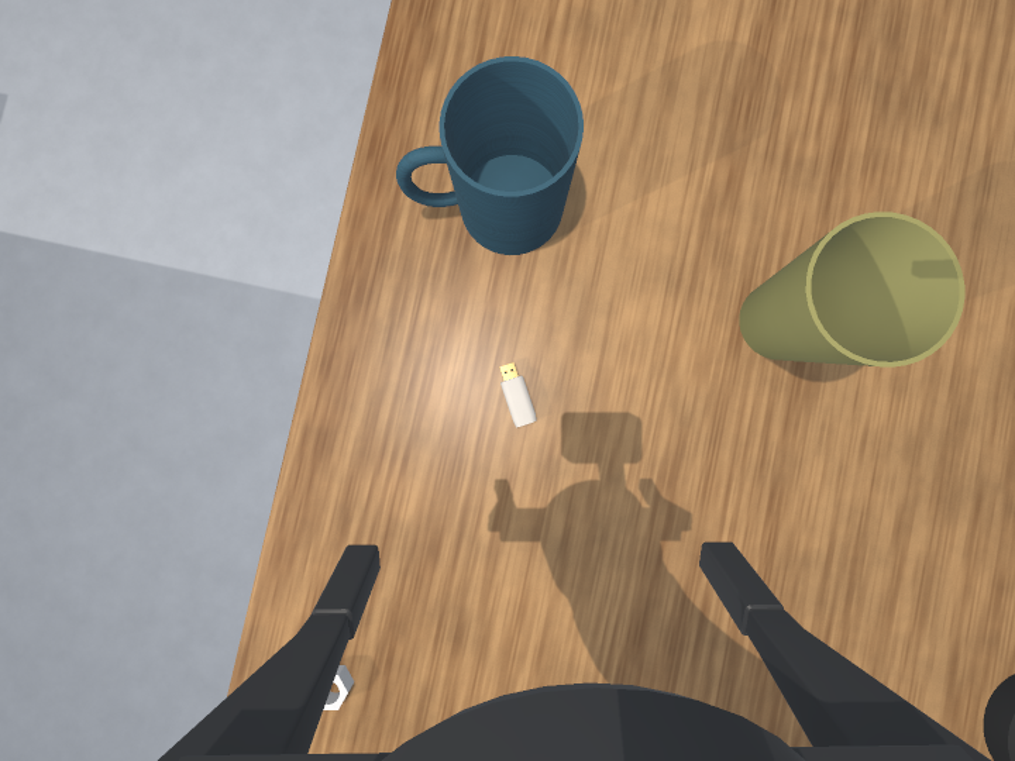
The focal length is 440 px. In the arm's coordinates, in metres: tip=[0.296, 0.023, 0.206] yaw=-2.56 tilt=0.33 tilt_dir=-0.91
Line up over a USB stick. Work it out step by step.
USB stick: at (516, 396)
Spot straight below the gripper: (522, 452)
Offset right in the image ≈ -0.005 m
Offset up in the image ≈ 0.045 m
Image right, in the arm's axes = (cos(yaw), sin(yaw)) = (cos(-2.56), sin(-2.56)) = (-0.836, -0.549)
Image up, in the arm's axes = (-sin(yaw), cos(yaw)) = (0.549, -0.836)
Move = offset right × image right + offset up × image up = -0.005 × (-0.836, -0.549) + 0.045 × (0.549, -0.836) = (0.029, -0.035) m
Target = tip + move = (0.296, 0.023) + (0.029, -0.035) = (0.325, -0.012) m
Distance to move = √(0.029² + (-0.035)²) = 0.045 m
Lined up before moving (within 0.02 m)? 0.045 ≥ 0.02, so no
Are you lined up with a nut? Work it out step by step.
Nut: at (343, 685)
Spot straight below the gripper: (522, 452)
Offset right in the image ≈ -0.136 m
Offset up in the image ≈ -0.173 m
Image right, in the arm's axes = (cos(yaw), sin(yaw)) = (cos(-2.56), sin(-2.56)) = (-0.836, -0.549)
Image up, in the arm's axes = (-sin(yaw), cos(yaw)) = (0.549, -0.836)
Move = offset right × image right + offset up × image up = -0.136 × (-0.836, -0.549) + (-0.173) × (0.549, -0.836) = (0.019, 0.219) m
Target = tip + move = (0.296, 0.023) + (0.019, 0.219) = (0.315, 0.242) m
Distance to move = √(0.019² + 0.219²) = 0.220 m
Lined up (within 0.02 m)? 0.220 ≥ 0.02, so no
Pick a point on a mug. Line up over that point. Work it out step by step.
Mug: at (505, 150)
Spot straight below the gripper: (522, 452)
Offset right in the image ≈ -0.013 m
Offset up in the image ≈ 0.241 m
Image right, in the arm's axes = (cos(yaw), sin(yaw)) = (cos(-2.56), sin(-2.56)) = (-0.836, -0.549)
Image up, in the arm's axes = (-sin(yaw), cos(yaw)) = (0.549, -0.836)
Move = offset right × image right + offset up × image up = -0.013 × (-0.836, -0.549) + 0.241 × (0.549, -0.836) = (0.143, -0.194) m
Target = tip + move = (0.296, 0.023) + (0.143, -0.194) = (0.439, -0.171) m
Distance to move = √(0.143² + (-0.194)²) = 0.241 m
Lined up before moving (within 0.02 m)? 0.241 ≥ 0.02, so no
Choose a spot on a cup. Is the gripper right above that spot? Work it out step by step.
Cup: at (860, 296)
Spot straight below the gripper: (522, 452)
Offset right in the image ≈ 0.238 m
Offset up in the image ≈ 0.114 m
Image right, in the arm's axes = (cos(yaw), sin(yaw)) = (cos(-2.56), sin(-2.56)) = (-0.836, -0.549)
Image up, in the arm's axes = (-sin(yaw), cos(yaw)) = (0.549, -0.836)
Move = offset right × image right + offset up × image up = 0.238 × (-0.836, -0.549) + 0.114 × (0.549, -0.836) = (-0.136, -0.226) m
Target = tip + move = (0.296, 0.023) + (-0.136, -0.226) = (0.160, -0.203) m
Distance to move = √((-0.136)² + (-0.226)²) = 0.264 m
Lined up (within 0.02 m)? 0.264 ≥ 0.02, so no
